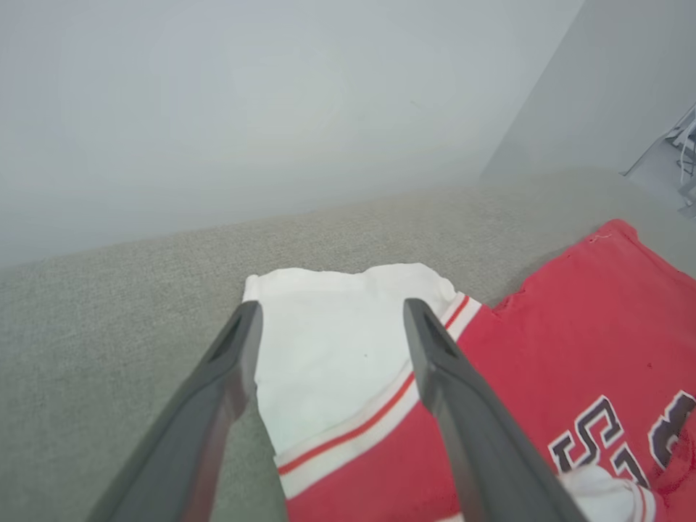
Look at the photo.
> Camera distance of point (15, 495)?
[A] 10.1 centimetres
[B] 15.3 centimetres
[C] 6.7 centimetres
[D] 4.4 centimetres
B
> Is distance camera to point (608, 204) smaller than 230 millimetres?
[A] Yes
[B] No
B
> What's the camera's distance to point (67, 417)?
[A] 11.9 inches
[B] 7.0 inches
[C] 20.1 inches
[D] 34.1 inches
B
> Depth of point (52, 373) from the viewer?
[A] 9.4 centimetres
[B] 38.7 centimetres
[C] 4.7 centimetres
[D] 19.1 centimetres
D
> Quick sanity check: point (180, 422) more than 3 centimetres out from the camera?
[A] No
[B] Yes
B
